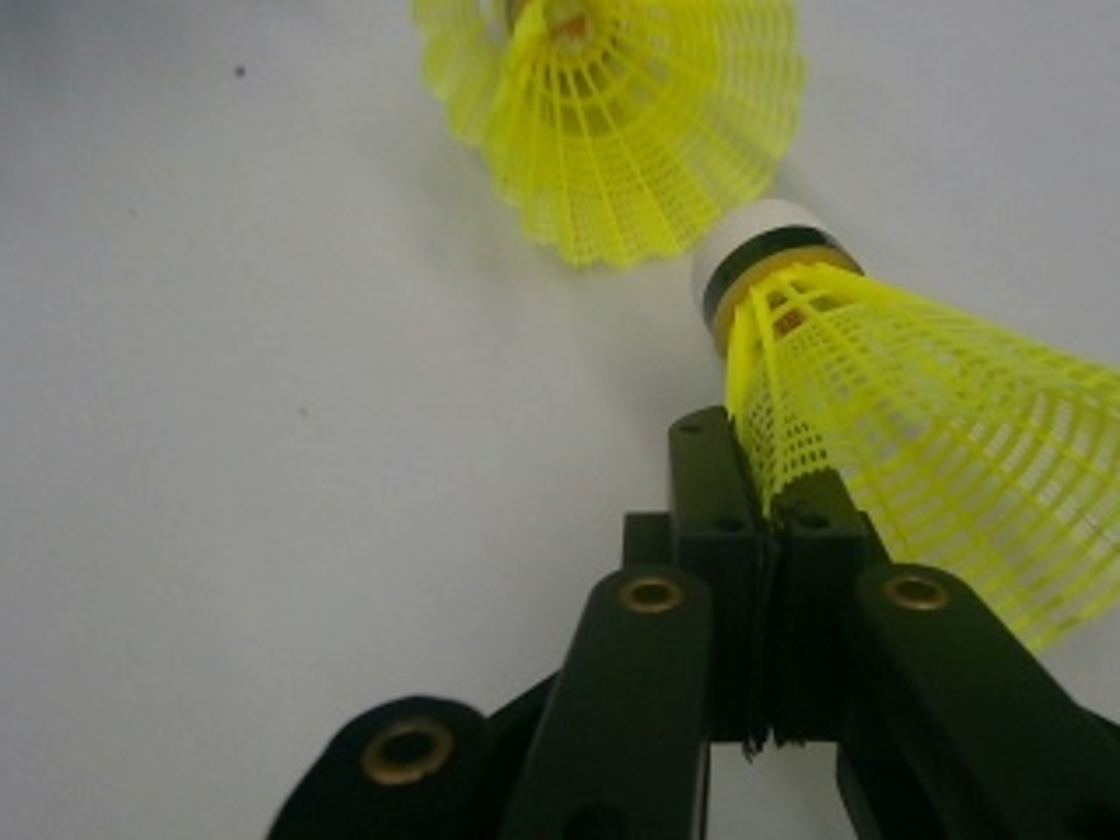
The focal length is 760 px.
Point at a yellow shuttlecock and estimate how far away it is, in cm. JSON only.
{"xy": [624, 99], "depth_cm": 17.9}
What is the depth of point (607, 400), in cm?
14.9
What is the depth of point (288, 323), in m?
0.155
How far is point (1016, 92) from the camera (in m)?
0.210
